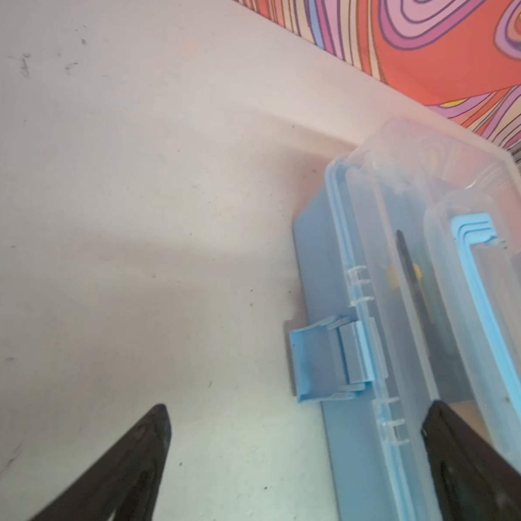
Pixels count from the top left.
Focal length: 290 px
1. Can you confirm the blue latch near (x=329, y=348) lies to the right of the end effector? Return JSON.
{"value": true}
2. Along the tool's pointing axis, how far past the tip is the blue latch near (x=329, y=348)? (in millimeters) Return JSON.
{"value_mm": 89}
